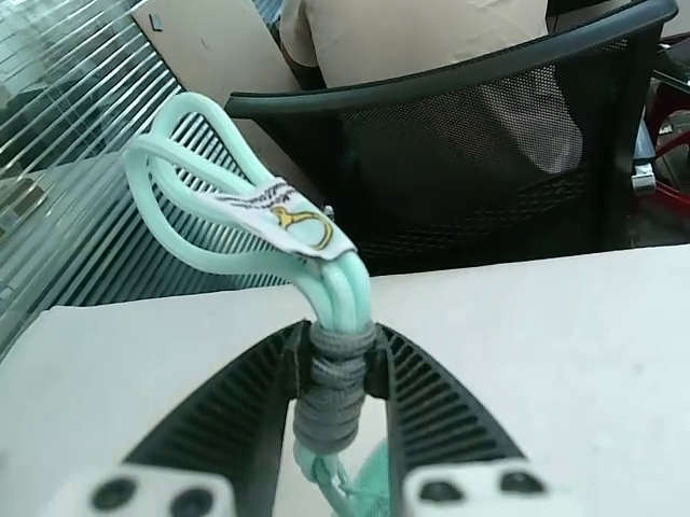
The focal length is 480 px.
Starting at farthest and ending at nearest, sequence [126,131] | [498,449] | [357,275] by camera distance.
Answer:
[126,131] > [357,275] > [498,449]

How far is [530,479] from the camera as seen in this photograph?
77 millimetres

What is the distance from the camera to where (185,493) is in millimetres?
72

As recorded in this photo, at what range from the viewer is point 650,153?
28.34 inches

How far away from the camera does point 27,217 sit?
31.13 inches

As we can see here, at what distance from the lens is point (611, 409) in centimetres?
38.0

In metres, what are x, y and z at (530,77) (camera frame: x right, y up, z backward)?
(0.185, 0.193, -0.516)

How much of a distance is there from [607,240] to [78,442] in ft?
2.511

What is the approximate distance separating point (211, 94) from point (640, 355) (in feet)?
3.422

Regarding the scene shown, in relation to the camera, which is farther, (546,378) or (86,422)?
(86,422)

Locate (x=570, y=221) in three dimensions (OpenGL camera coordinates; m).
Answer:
(0.328, 0.058, -0.746)

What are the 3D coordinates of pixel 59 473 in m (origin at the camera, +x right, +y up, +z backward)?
(-0.320, -0.232, -0.525)

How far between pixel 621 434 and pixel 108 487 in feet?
1.279

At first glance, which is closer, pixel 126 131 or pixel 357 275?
pixel 357 275

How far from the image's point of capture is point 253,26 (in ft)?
4.384

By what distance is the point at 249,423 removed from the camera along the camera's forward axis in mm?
92

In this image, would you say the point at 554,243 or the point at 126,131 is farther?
the point at 126,131

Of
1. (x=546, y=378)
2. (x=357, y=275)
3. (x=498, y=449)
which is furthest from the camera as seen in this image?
(x=546, y=378)

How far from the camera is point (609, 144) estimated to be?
0.622 meters

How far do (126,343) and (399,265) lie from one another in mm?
439

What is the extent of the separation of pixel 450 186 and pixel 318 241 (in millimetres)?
610

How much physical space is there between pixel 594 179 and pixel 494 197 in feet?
0.459

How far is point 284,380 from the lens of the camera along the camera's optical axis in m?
0.110
